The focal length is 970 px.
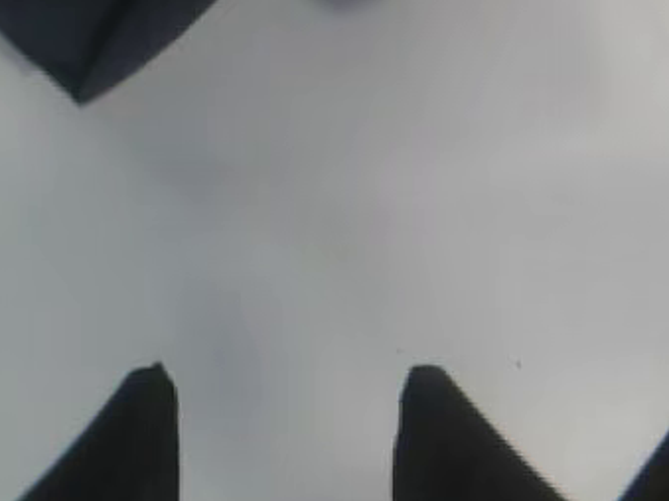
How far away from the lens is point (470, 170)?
10.74 inches

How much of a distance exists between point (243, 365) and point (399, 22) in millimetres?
102

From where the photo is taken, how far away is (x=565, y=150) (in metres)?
0.279

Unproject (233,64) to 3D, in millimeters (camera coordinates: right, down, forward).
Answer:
(-27, -49, 253)

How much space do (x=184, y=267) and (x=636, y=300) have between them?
5.15 inches

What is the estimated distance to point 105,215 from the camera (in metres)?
0.249

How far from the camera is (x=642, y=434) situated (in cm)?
29.2

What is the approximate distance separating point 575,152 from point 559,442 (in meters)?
0.082

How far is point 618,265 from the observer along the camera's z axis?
0.287 meters

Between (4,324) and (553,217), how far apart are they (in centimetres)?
15.3

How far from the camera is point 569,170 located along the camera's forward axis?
28.0 cm

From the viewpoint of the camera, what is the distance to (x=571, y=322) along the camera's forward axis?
0.933 ft

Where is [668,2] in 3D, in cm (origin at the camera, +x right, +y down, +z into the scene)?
(9.6, -7.1, 28.3)

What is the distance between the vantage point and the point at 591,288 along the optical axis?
285 mm

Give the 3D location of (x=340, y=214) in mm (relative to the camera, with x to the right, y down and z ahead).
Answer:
(2, -10, 265)

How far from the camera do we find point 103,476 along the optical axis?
0.298 feet

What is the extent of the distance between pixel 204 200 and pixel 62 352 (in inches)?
2.11

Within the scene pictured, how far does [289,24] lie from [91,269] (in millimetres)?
83
